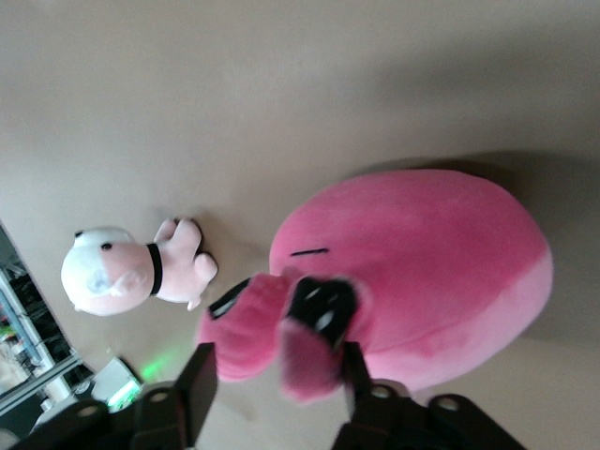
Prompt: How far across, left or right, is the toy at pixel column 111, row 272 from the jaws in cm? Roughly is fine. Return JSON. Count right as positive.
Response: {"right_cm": -21}

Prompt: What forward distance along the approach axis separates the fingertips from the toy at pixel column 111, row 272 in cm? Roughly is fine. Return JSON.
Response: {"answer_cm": 26}

